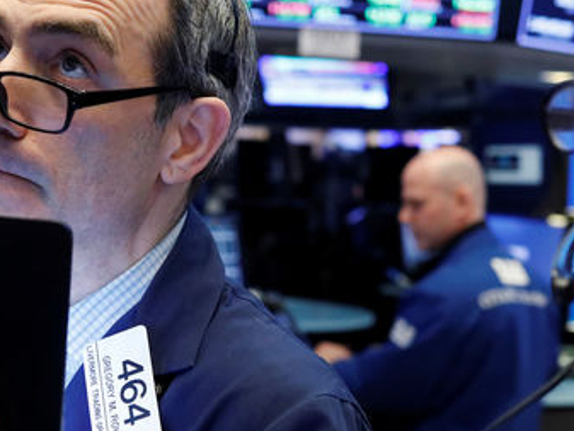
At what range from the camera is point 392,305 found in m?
3.92

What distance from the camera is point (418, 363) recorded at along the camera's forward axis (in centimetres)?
297

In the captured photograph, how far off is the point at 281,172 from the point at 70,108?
2478 millimetres

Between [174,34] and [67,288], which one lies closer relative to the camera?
[67,288]

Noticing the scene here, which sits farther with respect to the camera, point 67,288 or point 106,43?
point 106,43

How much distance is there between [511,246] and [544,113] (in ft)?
9.87

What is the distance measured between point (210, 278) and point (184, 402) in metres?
0.19

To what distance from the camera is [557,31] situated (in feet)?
9.00

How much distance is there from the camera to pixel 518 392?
3.04 m

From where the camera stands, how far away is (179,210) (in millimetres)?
1324

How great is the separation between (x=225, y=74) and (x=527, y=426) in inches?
81.7

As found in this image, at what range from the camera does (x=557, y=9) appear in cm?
272

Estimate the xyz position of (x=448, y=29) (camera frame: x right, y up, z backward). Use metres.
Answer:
(0.41, 0.47, -2.69)

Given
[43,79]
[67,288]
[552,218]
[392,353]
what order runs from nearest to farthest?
[67,288], [43,79], [392,353], [552,218]

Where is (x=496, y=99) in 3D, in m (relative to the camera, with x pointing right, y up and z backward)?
(0.73, 0.40, -3.65)

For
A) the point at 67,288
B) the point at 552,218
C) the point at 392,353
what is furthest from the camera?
the point at 552,218

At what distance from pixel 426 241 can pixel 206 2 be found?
2178mm

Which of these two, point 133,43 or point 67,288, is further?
point 133,43

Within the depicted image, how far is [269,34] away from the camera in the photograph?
2.64m

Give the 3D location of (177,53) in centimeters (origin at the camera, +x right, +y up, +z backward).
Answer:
(-13, 20, -126)

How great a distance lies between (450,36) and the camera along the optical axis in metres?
2.68

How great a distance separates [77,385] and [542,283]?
2318 mm

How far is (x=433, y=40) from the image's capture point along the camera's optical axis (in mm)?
2683
